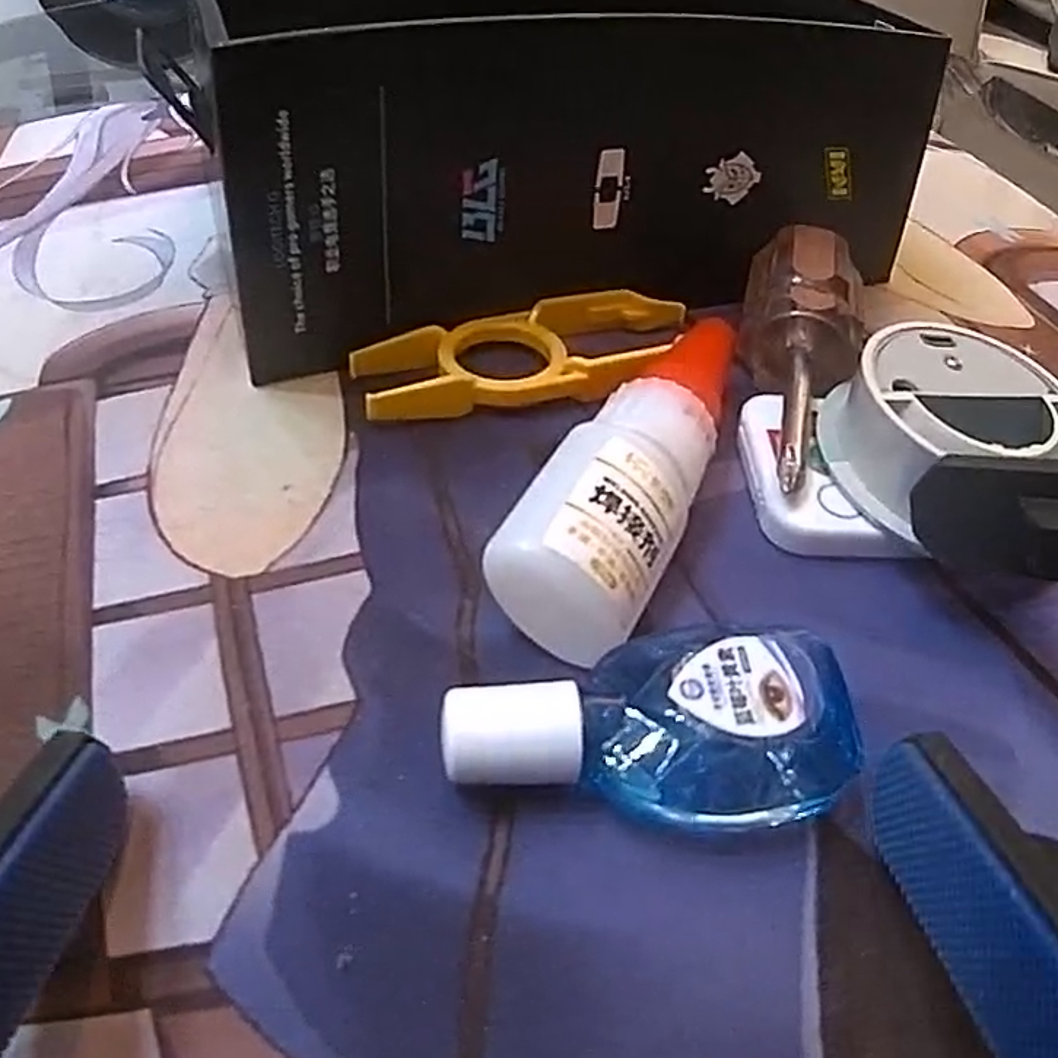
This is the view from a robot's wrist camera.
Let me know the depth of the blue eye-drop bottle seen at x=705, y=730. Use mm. 109 millimeters
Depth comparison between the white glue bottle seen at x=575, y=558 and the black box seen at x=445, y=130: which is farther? The black box
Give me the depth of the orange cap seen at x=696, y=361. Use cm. 17 centimeters
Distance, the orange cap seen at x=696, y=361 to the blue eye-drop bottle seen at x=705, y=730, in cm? 8 centimeters
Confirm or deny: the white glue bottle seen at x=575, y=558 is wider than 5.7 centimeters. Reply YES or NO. NO
